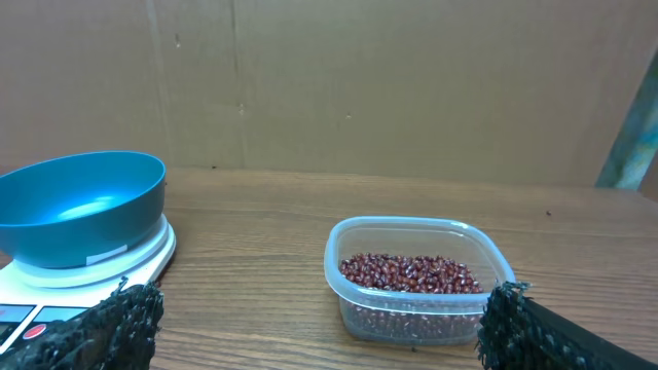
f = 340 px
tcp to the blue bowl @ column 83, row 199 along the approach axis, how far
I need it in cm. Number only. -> 28.4
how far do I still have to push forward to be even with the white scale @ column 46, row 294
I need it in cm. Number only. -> 16.3
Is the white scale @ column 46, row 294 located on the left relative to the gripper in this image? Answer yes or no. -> yes
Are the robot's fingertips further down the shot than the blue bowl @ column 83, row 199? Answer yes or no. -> yes
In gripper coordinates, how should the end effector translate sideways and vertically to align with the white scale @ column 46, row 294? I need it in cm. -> left: 26.0, down: 15.0
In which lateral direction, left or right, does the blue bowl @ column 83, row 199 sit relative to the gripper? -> left
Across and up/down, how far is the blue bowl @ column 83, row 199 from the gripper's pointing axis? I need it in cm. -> left: 29.7, down: 11.5
